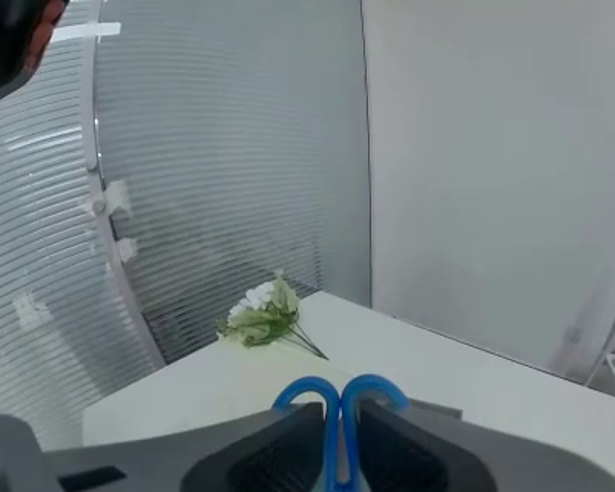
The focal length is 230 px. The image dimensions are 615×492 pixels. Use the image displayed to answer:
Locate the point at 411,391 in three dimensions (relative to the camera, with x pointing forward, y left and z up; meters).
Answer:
(0.251, -0.139, -0.193)

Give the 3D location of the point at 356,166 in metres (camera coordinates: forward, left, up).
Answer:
(1.073, -0.223, 0.380)

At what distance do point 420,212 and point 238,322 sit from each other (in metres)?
1.017

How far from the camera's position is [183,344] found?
26.67 inches

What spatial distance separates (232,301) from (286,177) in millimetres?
476

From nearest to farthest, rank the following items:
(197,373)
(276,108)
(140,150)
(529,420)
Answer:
(529,420) < (197,373) < (140,150) < (276,108)

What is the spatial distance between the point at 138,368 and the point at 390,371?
74.6 centimetres

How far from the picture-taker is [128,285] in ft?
1.843

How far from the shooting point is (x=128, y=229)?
0.553m

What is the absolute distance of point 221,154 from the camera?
68.9cm

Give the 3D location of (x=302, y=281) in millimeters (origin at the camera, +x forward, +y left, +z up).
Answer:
(979, 21, -149)

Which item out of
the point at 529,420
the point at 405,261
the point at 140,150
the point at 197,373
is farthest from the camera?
the point at 405,261

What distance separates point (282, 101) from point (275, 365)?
0.833 meters

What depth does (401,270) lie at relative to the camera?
120.0cm

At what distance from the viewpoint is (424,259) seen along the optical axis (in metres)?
1.097

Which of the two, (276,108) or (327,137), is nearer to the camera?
(276,108)

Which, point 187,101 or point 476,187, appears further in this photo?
point 476,187

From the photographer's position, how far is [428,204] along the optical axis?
1045 mm

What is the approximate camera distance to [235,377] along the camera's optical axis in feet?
1.071

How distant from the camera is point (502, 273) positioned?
837mm

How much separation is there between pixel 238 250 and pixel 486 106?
1.181 meters

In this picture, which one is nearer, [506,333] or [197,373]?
[197,373]

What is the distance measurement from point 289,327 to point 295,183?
0.603 meters
